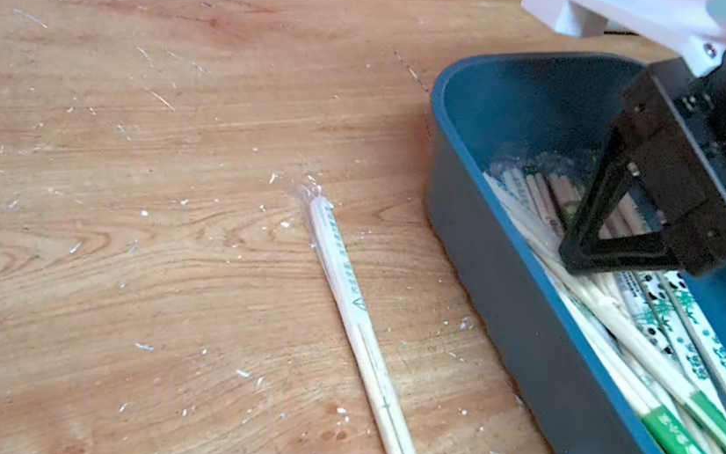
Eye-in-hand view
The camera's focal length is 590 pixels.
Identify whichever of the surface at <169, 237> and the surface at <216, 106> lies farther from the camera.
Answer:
surface at <216, 106>
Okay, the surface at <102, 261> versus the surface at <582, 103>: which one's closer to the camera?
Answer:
surface at <102, 261>
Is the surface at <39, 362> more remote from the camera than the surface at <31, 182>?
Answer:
no
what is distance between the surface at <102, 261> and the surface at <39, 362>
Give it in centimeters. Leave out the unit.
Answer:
5.0
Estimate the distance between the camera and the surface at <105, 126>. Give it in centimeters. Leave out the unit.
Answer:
32.4
